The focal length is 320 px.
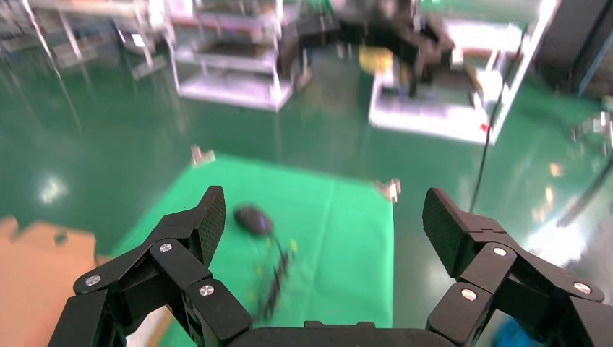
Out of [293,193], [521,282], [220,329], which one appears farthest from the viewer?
[293,193]

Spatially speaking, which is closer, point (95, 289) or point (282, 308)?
point (95, 289)

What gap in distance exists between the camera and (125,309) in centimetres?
9.7

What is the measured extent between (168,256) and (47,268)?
640 millimetres

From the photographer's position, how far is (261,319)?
0.54 meters

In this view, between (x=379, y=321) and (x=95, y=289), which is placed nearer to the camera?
(x=95, y=289)

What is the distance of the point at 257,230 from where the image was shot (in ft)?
2.19

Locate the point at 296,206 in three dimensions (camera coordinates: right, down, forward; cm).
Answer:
(-2.6, 6.8, 74.1)

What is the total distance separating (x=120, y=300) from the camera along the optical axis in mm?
95

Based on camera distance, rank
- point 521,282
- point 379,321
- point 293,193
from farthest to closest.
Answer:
point 293,193, point 379,321, point 521,282

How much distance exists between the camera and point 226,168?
0.83m

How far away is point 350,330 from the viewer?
2.85 inches

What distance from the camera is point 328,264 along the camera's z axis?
2.053 feet

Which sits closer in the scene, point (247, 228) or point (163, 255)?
point (163, 255)

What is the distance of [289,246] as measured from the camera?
65.4 cm

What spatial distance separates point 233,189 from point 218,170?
0.282 ft

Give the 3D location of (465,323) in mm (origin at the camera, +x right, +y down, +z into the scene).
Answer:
(39, 36, 76)

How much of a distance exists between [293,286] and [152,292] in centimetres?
51.2

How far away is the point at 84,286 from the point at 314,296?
526 mm

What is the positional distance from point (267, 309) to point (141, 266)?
1.609ft

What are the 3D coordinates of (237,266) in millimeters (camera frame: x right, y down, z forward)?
(-136, 174, 613)

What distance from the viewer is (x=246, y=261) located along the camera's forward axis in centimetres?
62.1
